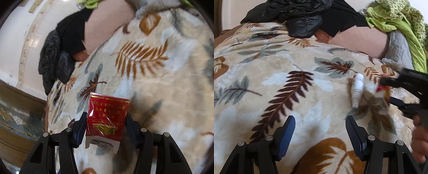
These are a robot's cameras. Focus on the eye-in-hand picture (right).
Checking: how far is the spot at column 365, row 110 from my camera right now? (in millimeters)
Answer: 221
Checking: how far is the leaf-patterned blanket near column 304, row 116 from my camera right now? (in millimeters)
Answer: 174
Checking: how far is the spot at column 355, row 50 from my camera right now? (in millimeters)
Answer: 568
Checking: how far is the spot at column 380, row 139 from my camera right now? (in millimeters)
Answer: 171
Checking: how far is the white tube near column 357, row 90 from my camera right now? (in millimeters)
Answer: 230
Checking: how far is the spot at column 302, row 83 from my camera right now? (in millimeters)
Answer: 232
